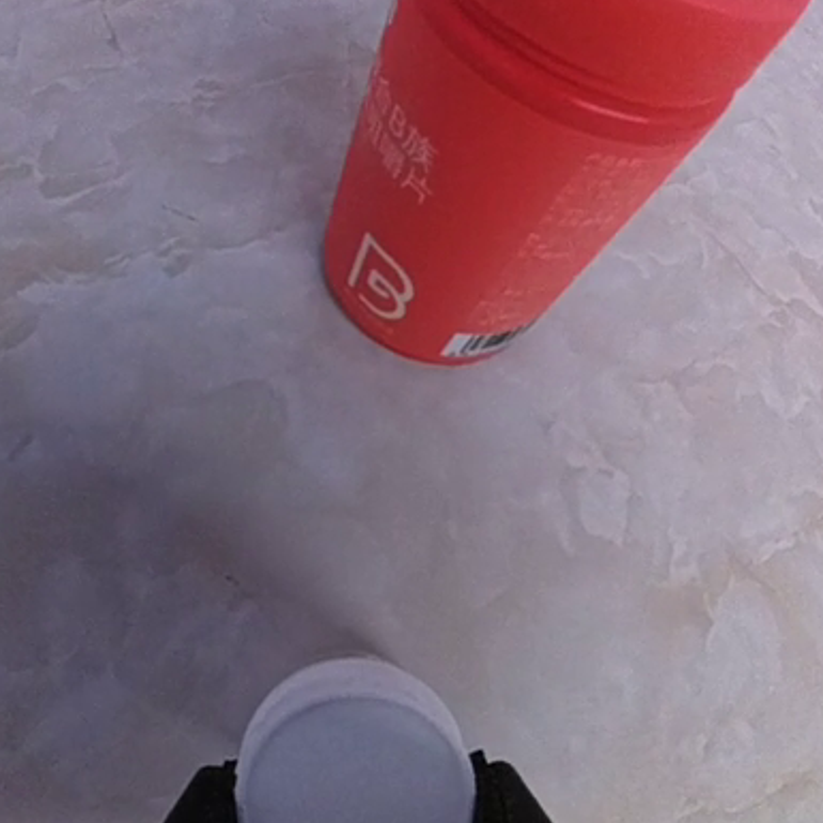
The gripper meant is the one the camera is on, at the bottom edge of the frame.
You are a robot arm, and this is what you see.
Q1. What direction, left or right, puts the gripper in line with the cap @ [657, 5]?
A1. right

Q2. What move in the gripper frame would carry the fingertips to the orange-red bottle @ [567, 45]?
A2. right 2.5 centimeters, up 9.2 centimeters, forward 2.6 centimeters

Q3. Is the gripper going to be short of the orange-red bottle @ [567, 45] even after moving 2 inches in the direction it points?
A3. no

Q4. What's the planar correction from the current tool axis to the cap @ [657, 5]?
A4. right 3.2 centimeters, up 9.7 centimeters

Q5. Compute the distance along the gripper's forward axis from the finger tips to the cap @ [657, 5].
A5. 1.8 centimeters

